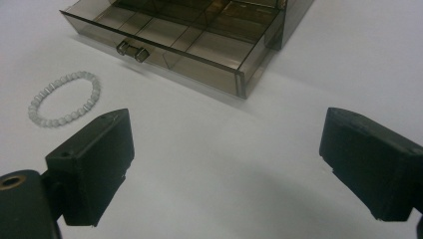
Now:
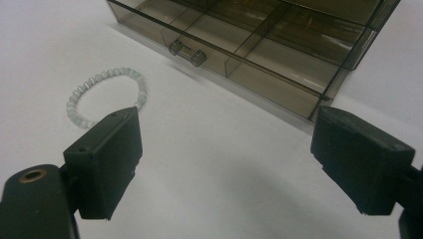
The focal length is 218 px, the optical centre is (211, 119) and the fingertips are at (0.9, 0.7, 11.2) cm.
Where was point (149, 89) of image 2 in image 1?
[102, 87]
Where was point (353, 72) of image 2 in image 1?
[280, 51]
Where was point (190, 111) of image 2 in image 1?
[136, 101]
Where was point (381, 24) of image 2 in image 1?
[284, 4]
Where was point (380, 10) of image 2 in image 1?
out of view
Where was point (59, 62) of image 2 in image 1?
[24, 73]
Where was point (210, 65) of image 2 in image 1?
[153, 60]
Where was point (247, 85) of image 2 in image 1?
[185, 73]
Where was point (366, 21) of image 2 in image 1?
[275, 4]
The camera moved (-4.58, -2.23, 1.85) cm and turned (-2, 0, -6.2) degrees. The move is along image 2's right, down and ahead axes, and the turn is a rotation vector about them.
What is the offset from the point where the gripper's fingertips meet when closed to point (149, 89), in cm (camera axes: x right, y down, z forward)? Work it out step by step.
Same point in image 1: (102, 87)
Lens distortion: small
With the camera's turn undone = (102, 87) rotated by (2, 0, 6.2) degrees = (106, 68)
Shift in x = 106 − 149 = -43 px
Pixels from centre = 106 − 211 = -105 px
Depth = (focal length × move right − pixels from centre × move ahead) ÷ shift = (218 × (-4.58) − (-105) × 1.85) ÷ (-43) = (-998.44 − (-194.25)) ÷ (-43) = -804.19 ÷ (-43) = 18.7 cm
Right of the camera = (x − centre x) × depth ÷ focal length = (149 − 211) × 18.7 ÷ 218 = -5.3 cm
Down from the camera = (y − centre y) × depth ÷ focal length = (89 − 119) × 18.7 ÷ 218 = -2.6 cm
From the fingertips = (right, down, depth) − fingertips = (-5.3, -2.6, 18.7) − (0.9, 0.7, 11.2) = (-6.2, -3.3, 7.5) cm
Would closing now pinch that exact spot? no
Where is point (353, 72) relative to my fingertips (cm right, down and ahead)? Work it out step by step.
Same point in image 1: (280, 51)
Lens distortion: small
With the camera's turn undone = (280, 51) rotated by (2, 0, 6.2) degrees = (288, 51)
Shift in x = 288 − 353 = -65 px
Pixels from centre = 288 − 211 = 77 px
Depth = (focal length × move right − pixels from centre × move ahead) ÷ shift = (218 × (-4.58) − 77 × 1.85) ÷ (-65) = (-998.44 − 142.45) ÷ (-65) = -1140.89 ÷ (-65) = 17.6 cm
Right of the camera ≈ 11.7 cm
Down from the camera ≈ -3.8 cm
From the fingertips = (right, down, depth) − fingertips = (11.7, -3.8, 17.6) − (0.9, 0.7, 11.2) = (10.8, -4.5, 6.4) cm
Would closing now pinch that exact spot? no
